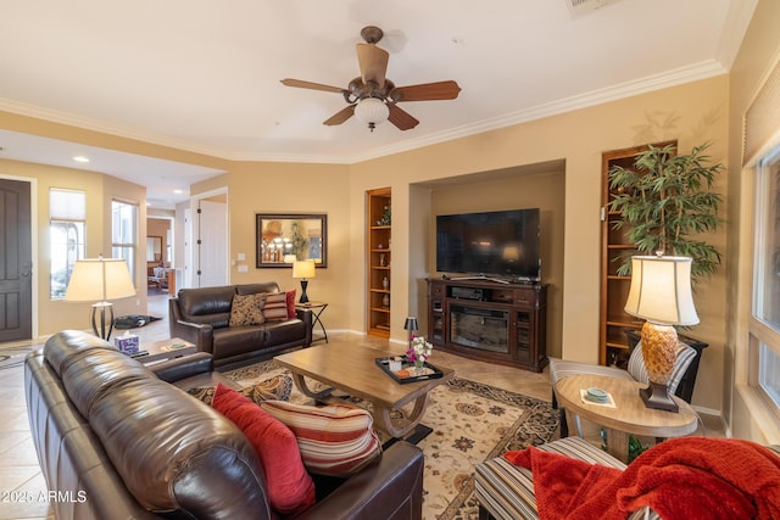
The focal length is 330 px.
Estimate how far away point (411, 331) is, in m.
2.643
